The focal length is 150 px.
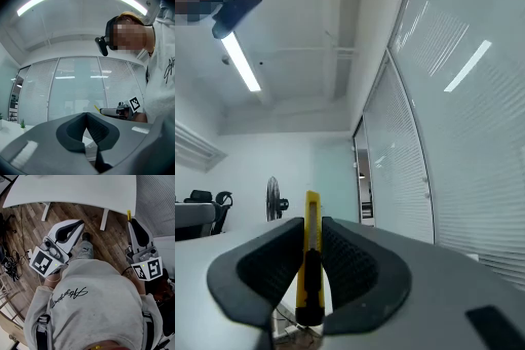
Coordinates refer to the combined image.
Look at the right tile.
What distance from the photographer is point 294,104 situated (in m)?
2.972

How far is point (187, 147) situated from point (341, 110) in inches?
124.52

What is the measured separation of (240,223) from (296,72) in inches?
118.30

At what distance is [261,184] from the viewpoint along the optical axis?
2.556 m

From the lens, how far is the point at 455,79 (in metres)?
0.608

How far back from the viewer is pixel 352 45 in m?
2.033

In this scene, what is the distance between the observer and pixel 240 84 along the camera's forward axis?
2161 millimetres

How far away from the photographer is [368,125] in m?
2.039

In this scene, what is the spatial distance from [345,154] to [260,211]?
1856 millimetres

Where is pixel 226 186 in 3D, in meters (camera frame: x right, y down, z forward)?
(-2.314, 0.322, 2.422)

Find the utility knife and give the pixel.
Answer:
(311, 264)

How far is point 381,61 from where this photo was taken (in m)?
1.282

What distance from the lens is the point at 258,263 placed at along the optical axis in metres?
0.070

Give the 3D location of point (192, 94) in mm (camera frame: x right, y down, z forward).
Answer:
(-2809, -1337, 1647)

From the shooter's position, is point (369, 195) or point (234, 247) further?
point (369, 195)

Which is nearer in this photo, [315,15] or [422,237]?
[422,237]

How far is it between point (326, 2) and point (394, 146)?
196.0cm
